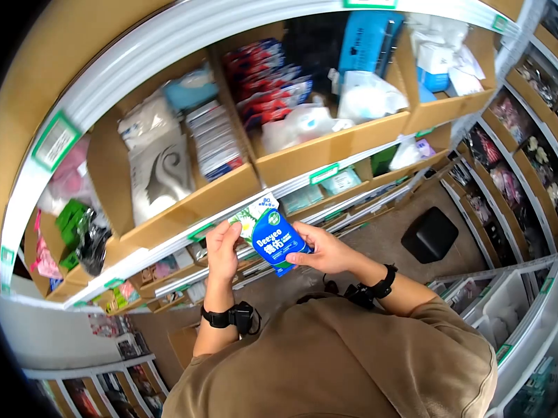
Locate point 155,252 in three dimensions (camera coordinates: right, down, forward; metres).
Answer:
(-0.286, 0.098, 0.426)

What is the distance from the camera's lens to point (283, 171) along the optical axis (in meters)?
0.42

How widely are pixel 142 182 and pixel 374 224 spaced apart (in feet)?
5.19

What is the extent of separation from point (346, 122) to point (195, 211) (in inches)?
12.84

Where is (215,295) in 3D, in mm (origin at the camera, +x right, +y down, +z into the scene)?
(-120, 157, 360)

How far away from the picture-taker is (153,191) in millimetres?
396

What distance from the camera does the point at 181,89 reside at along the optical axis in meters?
0.46

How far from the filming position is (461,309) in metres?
0.82

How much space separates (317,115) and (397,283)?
0.35 metres

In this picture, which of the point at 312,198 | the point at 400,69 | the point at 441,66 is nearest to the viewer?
the point at 400,69

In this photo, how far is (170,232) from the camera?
400mm

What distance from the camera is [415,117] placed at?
342mm

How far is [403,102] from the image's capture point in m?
0.31

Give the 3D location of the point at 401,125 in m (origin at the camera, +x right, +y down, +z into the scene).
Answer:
(0.244, -0.171, 0.360)

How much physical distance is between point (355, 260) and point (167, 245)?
1.267 ft

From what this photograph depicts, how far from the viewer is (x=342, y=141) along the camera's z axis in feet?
1.14

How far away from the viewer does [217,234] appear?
0.35m

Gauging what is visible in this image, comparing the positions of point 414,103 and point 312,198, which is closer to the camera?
point 414,103

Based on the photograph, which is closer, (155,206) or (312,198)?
(155,206)

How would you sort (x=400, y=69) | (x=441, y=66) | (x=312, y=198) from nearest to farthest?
(x=400, y=69)
(x=441, y=66)
(x=312, y=198)

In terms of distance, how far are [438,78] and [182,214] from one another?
0.71 metres

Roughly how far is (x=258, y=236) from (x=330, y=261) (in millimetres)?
127
